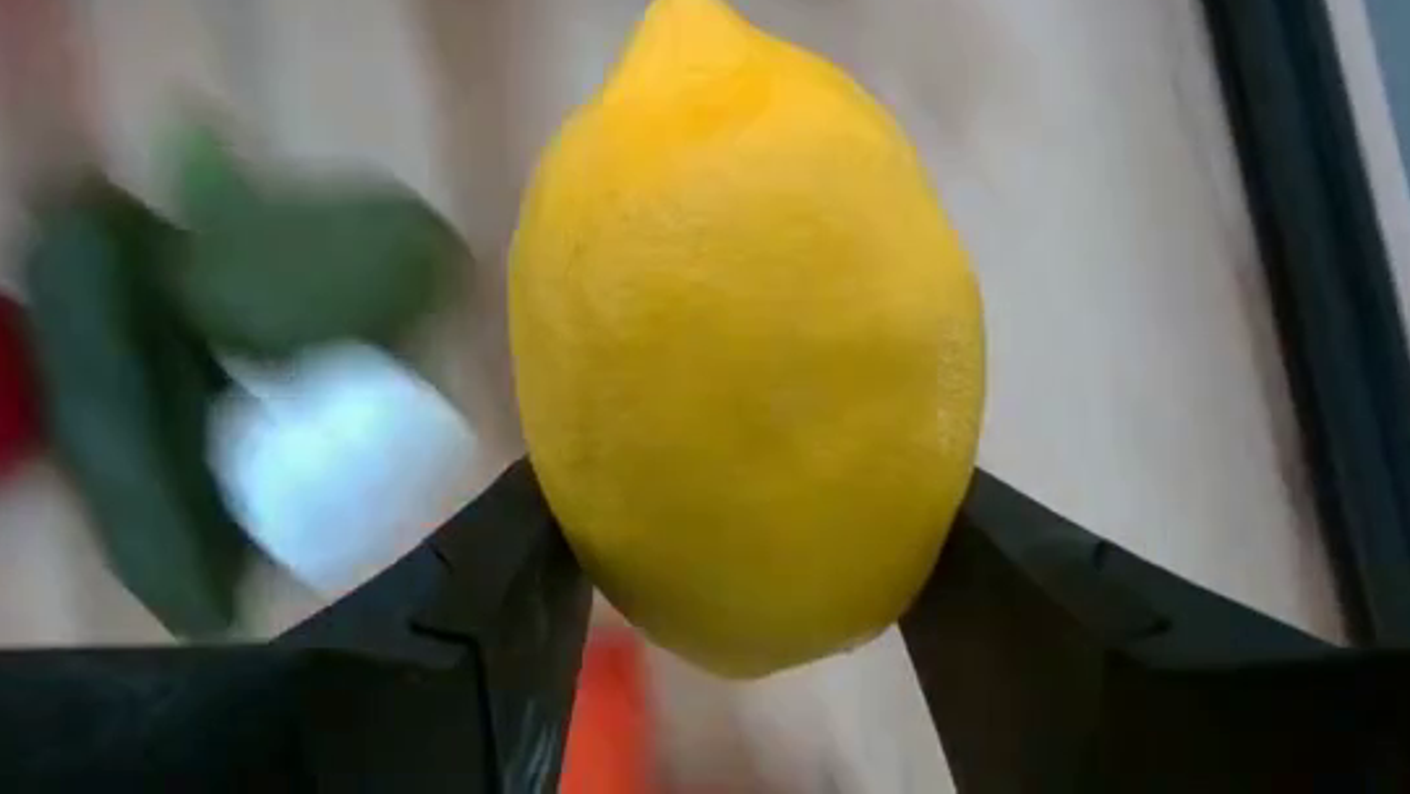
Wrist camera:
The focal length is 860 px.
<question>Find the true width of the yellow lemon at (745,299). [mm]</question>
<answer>47 mm</answer>
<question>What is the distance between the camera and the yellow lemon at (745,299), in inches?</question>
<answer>2.7 in</answer>
